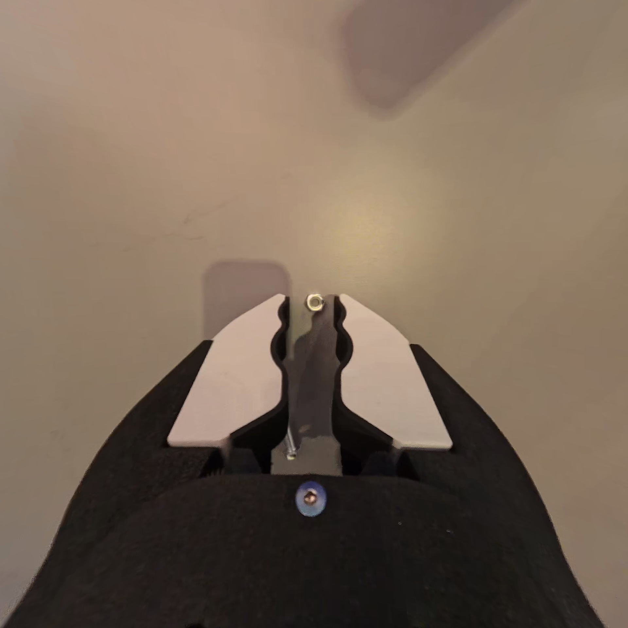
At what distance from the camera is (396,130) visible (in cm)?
13.7

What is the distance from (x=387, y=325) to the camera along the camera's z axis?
10.4 centimetres

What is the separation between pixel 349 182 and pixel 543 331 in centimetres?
14.6

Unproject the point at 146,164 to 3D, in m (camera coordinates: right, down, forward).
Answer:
(-0.087, -0.078, 0.137)

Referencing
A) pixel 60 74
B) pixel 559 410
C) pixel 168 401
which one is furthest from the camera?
pixel 559 410

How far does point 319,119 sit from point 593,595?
38.0cm

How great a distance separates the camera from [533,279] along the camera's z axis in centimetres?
15.4

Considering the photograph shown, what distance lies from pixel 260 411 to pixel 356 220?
0.115 meters

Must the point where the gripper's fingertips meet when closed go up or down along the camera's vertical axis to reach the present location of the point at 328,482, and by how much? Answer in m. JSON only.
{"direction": "down", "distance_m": 0.041}

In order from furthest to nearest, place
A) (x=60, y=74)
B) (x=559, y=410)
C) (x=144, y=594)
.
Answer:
(x=559, y=410) → (x=60, y=74) → (x=144, y=594)

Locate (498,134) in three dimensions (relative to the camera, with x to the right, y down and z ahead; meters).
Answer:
(0.097, -0.094, 0.139)

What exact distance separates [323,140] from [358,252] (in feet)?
0.198

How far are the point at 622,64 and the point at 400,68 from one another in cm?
11.3

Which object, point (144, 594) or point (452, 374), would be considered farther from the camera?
point (452, 374)

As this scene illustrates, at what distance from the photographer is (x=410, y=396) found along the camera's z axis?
75 mm

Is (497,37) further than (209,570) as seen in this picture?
Yes

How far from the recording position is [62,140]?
134 mm

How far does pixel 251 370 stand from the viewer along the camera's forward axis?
0.082 meters

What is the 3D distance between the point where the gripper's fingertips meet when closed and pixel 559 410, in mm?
175

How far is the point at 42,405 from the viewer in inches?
6.34

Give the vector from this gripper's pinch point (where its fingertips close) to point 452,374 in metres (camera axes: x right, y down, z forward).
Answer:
(0.087, 0.046, 0.019)

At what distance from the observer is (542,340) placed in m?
0.161

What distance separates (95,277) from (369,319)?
0.152 metres

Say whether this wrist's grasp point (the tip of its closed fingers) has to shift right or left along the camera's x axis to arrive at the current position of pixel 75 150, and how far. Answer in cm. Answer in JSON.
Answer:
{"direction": "left", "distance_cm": 12.2}

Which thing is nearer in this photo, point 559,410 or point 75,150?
point 75,150

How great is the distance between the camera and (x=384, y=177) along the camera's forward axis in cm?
14.1

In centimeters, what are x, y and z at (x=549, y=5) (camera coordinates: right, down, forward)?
(11.4, -15.0, 12.8)
